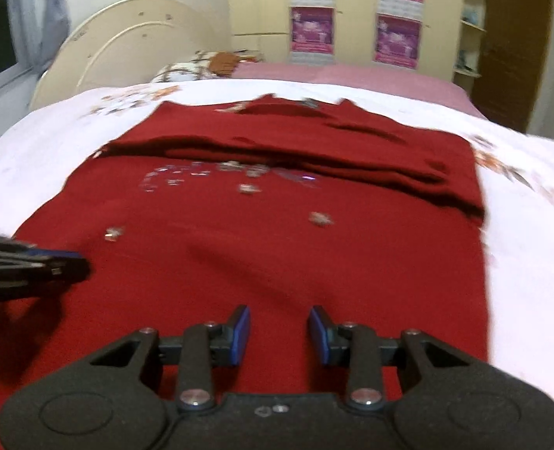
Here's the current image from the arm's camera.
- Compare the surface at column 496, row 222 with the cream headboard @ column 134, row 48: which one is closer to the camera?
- the surface at column 496, row 222
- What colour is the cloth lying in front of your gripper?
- The cloth is red.
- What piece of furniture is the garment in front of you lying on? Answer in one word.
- Bed
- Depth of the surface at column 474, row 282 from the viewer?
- 16.7cm
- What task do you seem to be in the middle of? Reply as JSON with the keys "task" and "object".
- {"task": "folding or spreading out a garment", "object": "piece of clothing"}
